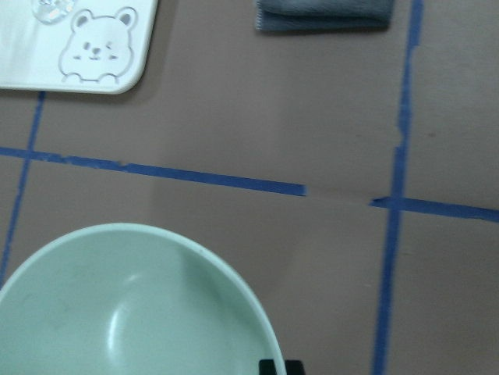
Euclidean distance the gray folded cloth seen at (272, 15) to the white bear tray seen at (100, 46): 20.1 centimetres
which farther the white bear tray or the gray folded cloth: the white bear tray
